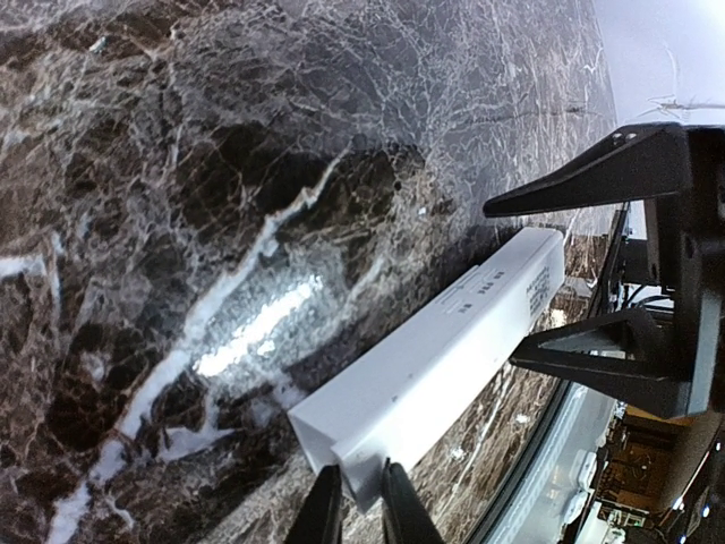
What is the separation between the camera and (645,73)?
427mm

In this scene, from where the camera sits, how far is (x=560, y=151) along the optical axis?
242 mm

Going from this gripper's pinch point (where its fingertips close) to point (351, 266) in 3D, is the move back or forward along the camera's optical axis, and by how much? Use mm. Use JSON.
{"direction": "forward", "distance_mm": 20}

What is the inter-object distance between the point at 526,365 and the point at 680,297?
7.0 cm

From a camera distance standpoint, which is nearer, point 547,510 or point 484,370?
point 484,370

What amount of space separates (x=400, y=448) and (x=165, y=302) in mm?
69

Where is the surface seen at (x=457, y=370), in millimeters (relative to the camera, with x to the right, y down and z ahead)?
(31, 29, 110)

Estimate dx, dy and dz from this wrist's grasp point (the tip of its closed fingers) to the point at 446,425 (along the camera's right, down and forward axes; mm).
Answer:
(26, -7, 19)

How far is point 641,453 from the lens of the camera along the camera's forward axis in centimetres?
356.6

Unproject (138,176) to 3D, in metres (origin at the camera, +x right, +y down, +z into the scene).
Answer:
(-0.043, -0.020, 0.068)

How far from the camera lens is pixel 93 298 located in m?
0.064

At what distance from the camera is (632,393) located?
117 mm

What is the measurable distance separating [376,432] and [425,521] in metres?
0.027

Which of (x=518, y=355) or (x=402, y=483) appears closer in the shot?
(x=402, y=483)

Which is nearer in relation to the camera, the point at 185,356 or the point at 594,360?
the point at 185,356

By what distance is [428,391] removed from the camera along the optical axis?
0.101 metres

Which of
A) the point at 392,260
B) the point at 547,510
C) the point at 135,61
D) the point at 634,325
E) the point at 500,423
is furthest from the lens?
the point at 547,510

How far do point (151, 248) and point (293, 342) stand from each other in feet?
0.146

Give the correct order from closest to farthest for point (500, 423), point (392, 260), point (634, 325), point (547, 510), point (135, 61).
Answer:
point (135, 61) → point (392, 260) → point (634, 325) → point (500, 423) → point (547, 510)

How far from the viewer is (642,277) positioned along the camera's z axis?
41.2 cm

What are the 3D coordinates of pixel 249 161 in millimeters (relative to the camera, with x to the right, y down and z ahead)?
(-24, -26, 86)

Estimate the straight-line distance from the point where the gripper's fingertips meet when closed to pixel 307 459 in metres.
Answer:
0.022

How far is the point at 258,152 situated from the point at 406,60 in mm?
68

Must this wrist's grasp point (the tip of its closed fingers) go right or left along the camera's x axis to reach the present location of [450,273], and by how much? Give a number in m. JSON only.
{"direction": "right", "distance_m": 0.035}

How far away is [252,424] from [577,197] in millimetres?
120

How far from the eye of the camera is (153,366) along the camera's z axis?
0.074 m

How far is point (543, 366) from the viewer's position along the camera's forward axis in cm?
14.4
